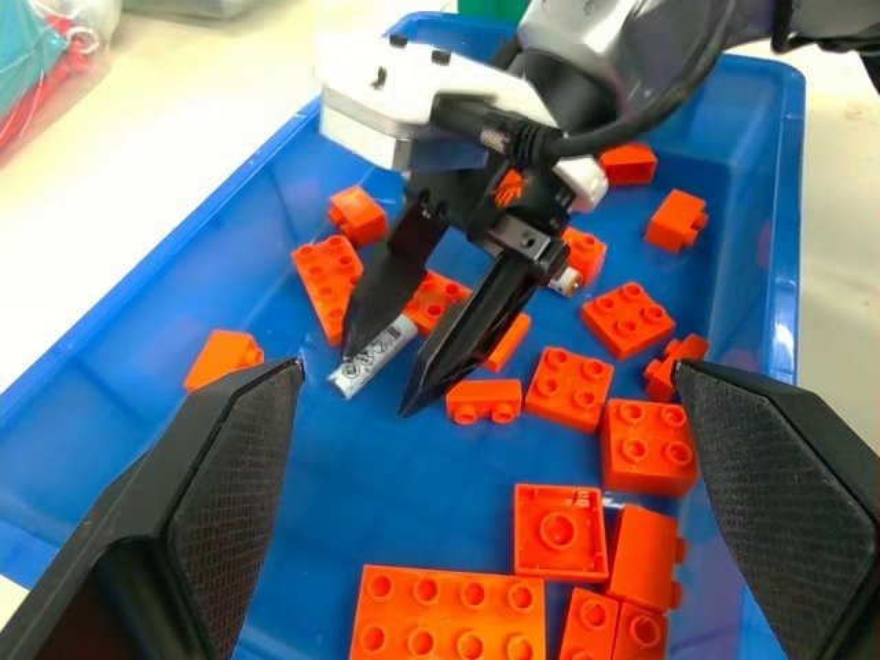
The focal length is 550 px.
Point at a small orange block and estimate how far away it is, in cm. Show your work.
Location: (560, 543)
Edge pixels: (561, 487), (561, 579)
Span in the image = 579 - 487 = 92 px
Physical span ≈ 3.0 cm
Distance = focal length × physical span / span in the image = 550 × 3.0 / 92 = 17.9 cm
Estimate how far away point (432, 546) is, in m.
0.19
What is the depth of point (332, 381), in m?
0.22
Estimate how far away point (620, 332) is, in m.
0.23
